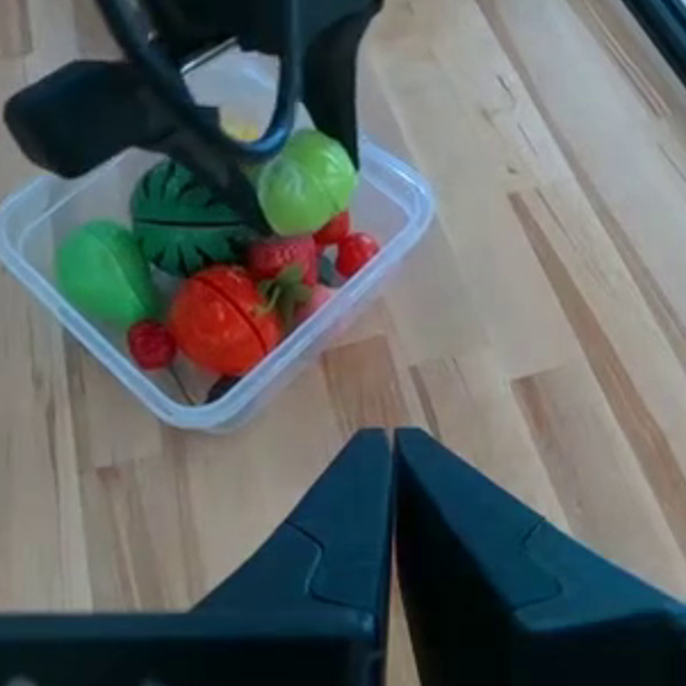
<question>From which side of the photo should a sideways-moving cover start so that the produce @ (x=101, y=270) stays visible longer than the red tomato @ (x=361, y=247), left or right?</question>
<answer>Right</answer>
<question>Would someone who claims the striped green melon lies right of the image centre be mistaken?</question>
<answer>Yes</answer>
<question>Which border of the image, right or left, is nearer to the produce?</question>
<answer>Left</answer>
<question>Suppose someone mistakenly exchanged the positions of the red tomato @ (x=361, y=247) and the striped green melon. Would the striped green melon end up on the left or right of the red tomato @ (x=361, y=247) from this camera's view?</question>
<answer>Right</answer>
